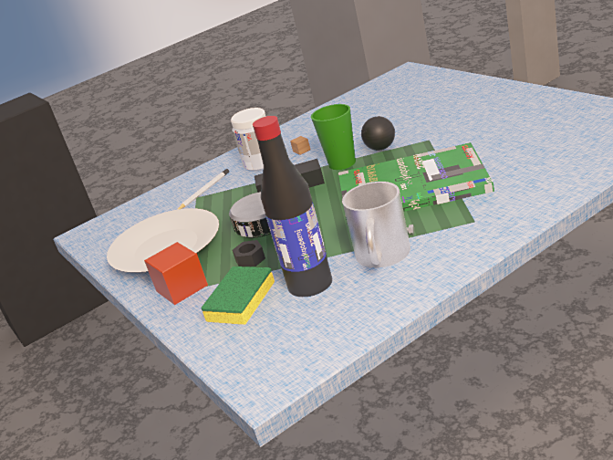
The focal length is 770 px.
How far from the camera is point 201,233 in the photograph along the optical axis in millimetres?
1178

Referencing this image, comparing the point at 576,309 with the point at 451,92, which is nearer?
the point at 451,92

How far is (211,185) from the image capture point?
52.34 inches

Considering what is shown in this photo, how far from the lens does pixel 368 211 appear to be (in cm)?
95.6

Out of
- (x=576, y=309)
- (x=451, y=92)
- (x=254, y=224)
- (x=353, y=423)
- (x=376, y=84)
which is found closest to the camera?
(x=254, y=224)

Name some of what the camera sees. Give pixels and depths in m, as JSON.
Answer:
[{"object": "cup", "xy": [336, 135], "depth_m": 1.233}, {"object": "block", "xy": [176, 273], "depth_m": 1.020}, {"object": "ball", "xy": [378, 133], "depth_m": 1.262}, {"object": "book", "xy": [427, 176], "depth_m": 1.151}]

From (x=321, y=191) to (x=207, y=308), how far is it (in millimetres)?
335

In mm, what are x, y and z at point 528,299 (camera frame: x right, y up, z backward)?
(641, -202, -2248)

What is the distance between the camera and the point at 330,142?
1.243 metres

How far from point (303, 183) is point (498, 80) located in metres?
0.666

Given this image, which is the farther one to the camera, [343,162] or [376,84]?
[376,84]

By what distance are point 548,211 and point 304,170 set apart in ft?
1.290

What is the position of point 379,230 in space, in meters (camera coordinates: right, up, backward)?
(0.091, -0.001, -0.969)

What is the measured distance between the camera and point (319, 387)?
83.6cm

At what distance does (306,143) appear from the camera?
135.8 cm

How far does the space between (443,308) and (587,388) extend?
1158 mm

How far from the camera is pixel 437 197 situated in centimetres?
109.7

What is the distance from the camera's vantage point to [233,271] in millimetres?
1027
